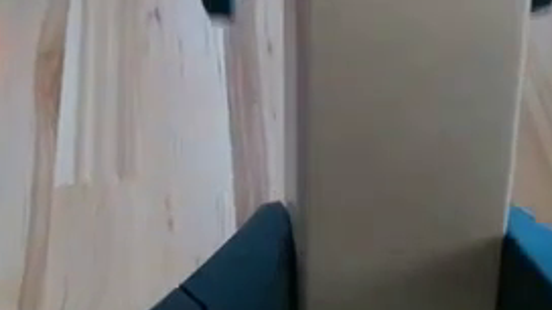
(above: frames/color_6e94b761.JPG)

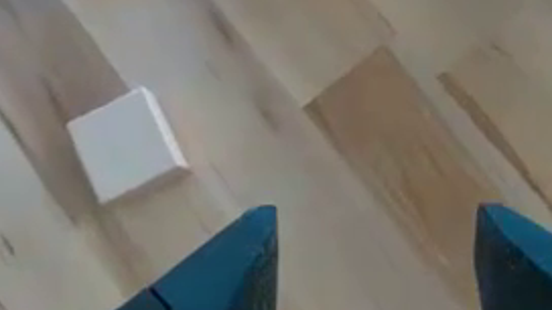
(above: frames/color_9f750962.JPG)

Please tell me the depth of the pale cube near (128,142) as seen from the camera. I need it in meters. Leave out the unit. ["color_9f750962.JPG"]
0.225
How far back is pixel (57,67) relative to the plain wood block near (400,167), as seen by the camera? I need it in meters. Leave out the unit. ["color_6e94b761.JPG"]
0.281
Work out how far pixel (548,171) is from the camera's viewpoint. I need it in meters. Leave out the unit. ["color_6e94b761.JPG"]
0.325
